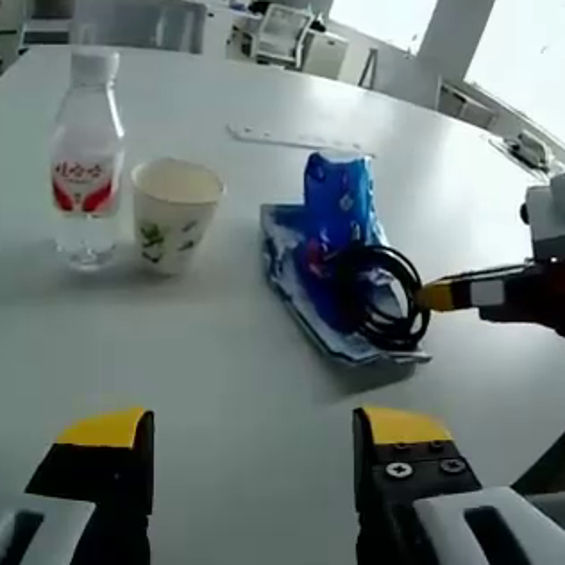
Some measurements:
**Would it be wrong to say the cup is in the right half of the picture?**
yes

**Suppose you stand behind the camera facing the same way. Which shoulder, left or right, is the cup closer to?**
left

